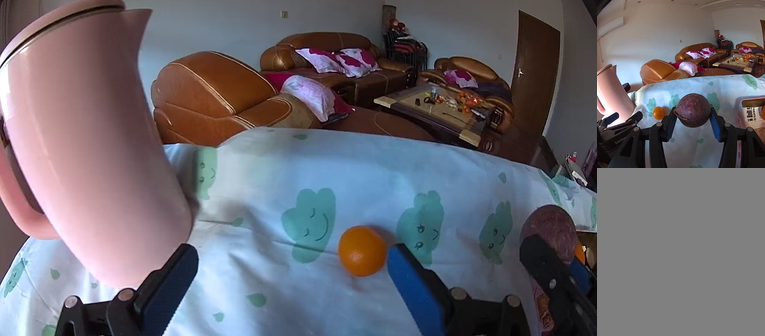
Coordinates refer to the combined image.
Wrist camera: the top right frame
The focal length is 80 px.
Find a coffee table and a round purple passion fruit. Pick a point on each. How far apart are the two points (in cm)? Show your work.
Coffee table: pixel (734, 63), depth ≈ 136.0 cm
Round purple passion fruit: pixel (693, 109), depth ≈ 9.2 cm
Gap in the image plane ≈ 97.0 cm
Depth gap = 136.0 - 9.2 = 126.8 cm
Straight-line distance = √(gap in the image plane² + depth gap²) = √(97.0² + 126.8²) = 159.6 cm
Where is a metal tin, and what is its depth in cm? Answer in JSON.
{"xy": [760, 101], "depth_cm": 13.2}
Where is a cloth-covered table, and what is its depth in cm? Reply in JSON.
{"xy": [704, 87], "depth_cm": 19.4}
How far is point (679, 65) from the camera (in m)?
1.266
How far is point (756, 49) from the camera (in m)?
2.203
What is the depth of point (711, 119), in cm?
9.7
